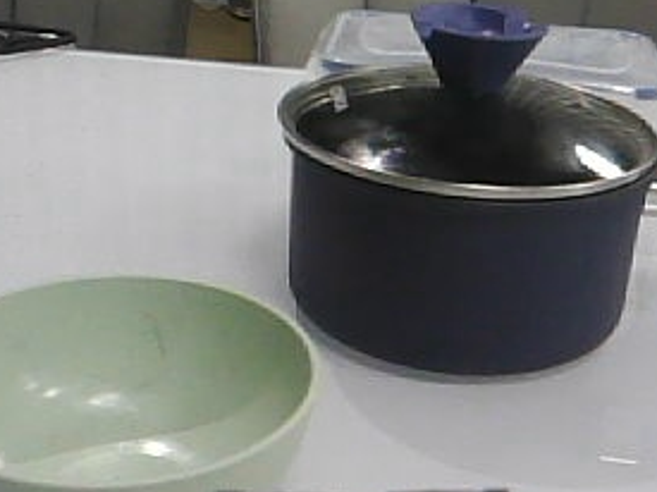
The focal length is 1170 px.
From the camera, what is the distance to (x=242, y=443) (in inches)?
17.35

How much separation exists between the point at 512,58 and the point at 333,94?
0.086m

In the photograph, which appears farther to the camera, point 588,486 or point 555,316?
point 555,316

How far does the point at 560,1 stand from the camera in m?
1.392

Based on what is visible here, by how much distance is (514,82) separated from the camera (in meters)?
0.542

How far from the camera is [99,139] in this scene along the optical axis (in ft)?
2.483

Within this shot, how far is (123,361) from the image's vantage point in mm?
461

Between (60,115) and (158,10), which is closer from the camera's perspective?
(60,115)

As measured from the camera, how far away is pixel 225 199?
2.233ft

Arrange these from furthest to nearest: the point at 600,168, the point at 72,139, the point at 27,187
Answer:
1. the point at 72,139
2. the point at 27,187
3. the point at 600,168

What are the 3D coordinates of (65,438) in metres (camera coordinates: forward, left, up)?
(0.447, 0.100, -0.073)

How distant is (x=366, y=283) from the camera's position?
1.640 ft

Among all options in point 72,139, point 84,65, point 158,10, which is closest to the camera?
point 72,139

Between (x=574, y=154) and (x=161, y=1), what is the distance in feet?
3.540

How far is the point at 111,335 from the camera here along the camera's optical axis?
0.458 metres

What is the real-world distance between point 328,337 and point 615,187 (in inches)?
5.70

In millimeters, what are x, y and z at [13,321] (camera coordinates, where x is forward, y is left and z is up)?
(440, 117, -28)

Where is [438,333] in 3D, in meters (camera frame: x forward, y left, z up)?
(0.496, -0.047, -0.037)

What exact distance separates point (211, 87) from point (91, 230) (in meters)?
0.266

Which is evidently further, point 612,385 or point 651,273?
point 651,273

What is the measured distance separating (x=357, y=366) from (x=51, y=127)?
13.56 inches

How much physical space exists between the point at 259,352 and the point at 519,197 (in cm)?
11.9

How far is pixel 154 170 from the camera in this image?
716 millimetres
